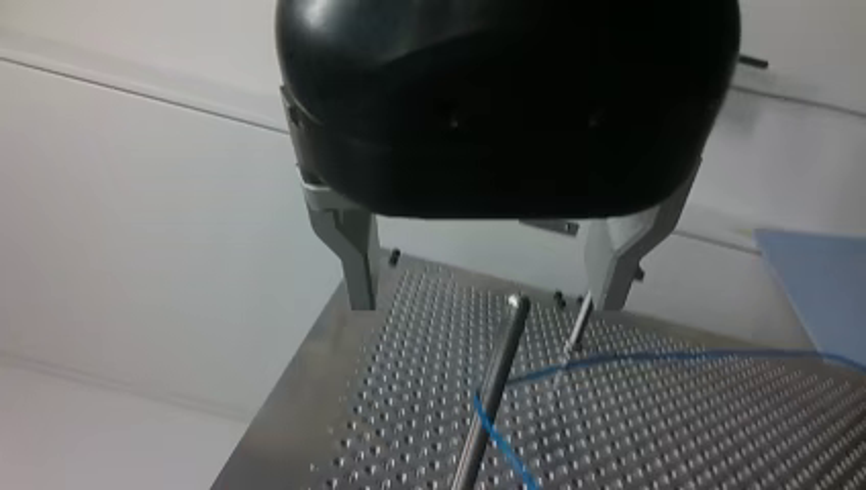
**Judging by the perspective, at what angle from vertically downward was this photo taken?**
About 71°.

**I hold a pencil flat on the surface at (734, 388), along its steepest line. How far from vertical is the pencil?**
About 90°.

